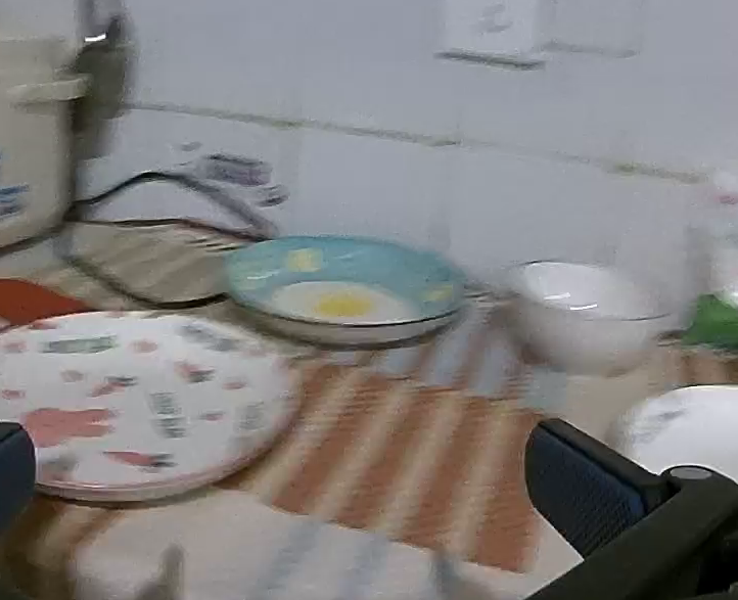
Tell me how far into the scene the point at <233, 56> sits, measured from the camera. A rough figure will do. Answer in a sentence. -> In camera coordinates, the point at <233, 56> has a depth of 69 cm.
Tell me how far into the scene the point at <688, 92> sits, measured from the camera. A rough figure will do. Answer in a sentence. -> In camera coordinates, the point at <688, 92> has a depth of 58 cm.
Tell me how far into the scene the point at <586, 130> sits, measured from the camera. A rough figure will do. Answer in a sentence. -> In camera coordinates, the point at <586, 130> has a depth of 62 cm.
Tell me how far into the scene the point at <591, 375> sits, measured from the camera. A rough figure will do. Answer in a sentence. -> In camera coordinates, the point at <591, 375> has a depth of 52 cm.
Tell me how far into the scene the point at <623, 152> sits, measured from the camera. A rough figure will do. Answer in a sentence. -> In camera coordinates, the point at <623, 152> has a depth of 61 cm.
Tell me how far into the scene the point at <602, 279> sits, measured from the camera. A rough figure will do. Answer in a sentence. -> In camera coordinates, the point at <602, 279> has a depth of 58 cm.
